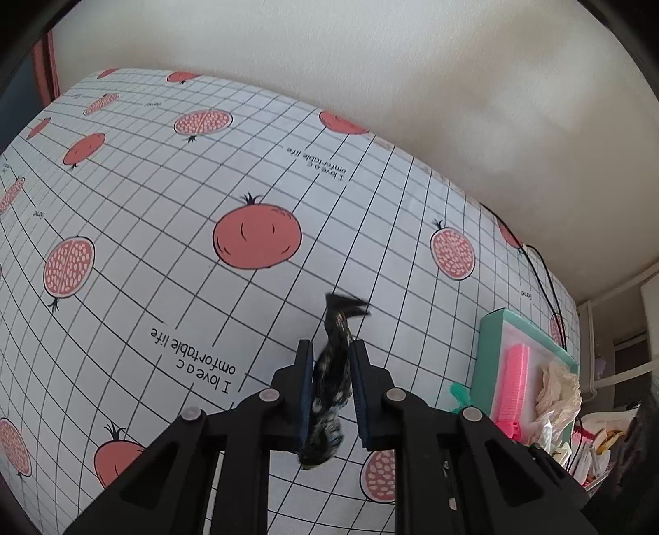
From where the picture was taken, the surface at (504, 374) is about 0.202 meters away.
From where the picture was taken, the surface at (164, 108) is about 0.228 meters away.
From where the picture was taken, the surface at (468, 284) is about 0.237 meters away.
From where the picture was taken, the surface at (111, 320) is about 0.136 meters away.
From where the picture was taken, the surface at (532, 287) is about 0.278 meters away.
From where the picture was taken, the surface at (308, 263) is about 0.196 meters away.
